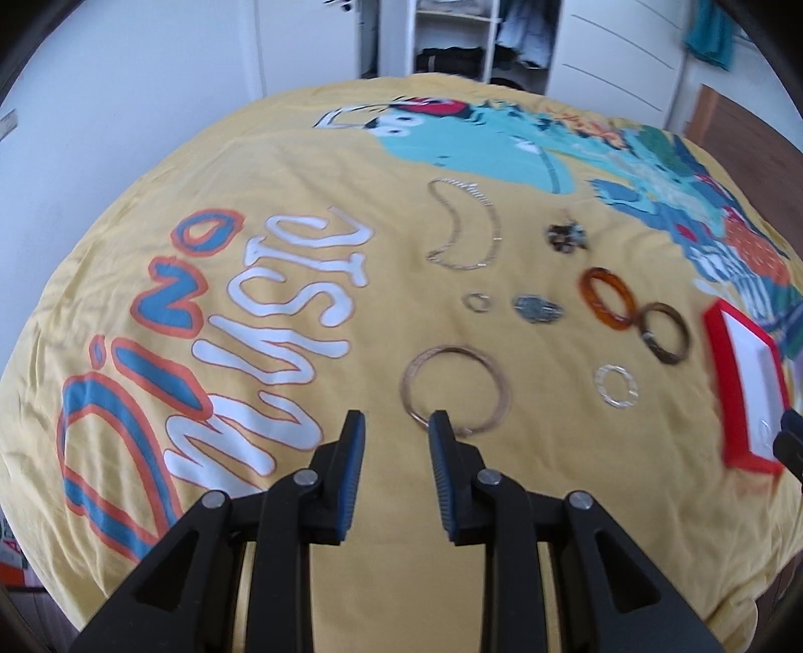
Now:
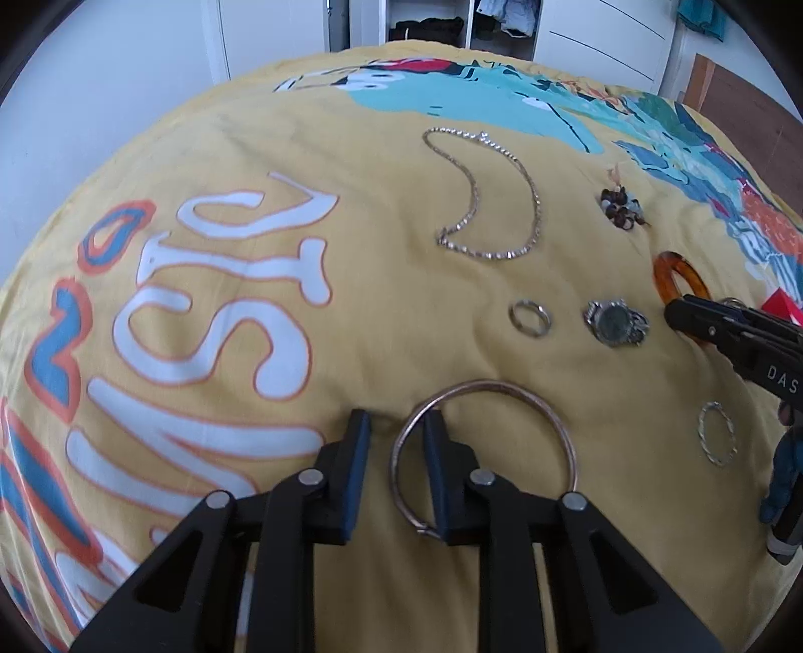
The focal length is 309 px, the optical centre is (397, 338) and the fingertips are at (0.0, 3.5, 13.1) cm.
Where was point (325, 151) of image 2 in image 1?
[363, 193]
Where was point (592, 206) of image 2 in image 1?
[539, 237]
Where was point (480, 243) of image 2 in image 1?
[455, 259]
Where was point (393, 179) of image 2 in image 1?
[406, 216]
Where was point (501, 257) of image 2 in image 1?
[467, 268]
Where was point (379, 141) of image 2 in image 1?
[398, 186]
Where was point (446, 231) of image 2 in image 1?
[434, 252]
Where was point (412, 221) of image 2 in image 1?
[415, 245]
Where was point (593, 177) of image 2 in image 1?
[550, 215]
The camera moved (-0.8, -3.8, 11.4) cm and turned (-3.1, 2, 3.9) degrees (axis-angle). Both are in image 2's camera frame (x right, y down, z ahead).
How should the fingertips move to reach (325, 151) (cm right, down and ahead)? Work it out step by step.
In image 1: (363, 193)
Lens distortion: too large to triangulate
Estimated depth ≈ 19.4 cm
Right of the camera ≈ -5.3 cm
Down from the camera ≈ -13.8 cm
From the fingertips = (right, down, depth) − fingertips = (-5.3, -13.8, 19.4) − (0.0, 3.5, 13.1) = (-5.3, -17.3, 6.3) cm
Would closing now pinch that exact spot? no
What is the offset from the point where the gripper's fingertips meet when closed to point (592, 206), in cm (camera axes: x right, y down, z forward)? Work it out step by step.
In image 1: (539, 237)
Lens distortion: too large to triangulate
Estimated depth ≈ 17.6 cm
Right of the camera ≈ 14.2 cm
Down from the camera ≈ -9.6 cm
From the fingertips = (right, down, depth) − fingertips = (14.2, -9.6, 17.6) − (0.0, 3.5, 13.1) = (14.2, -13.1, 4.5) cm
Would closing now pinch that exact spot? no
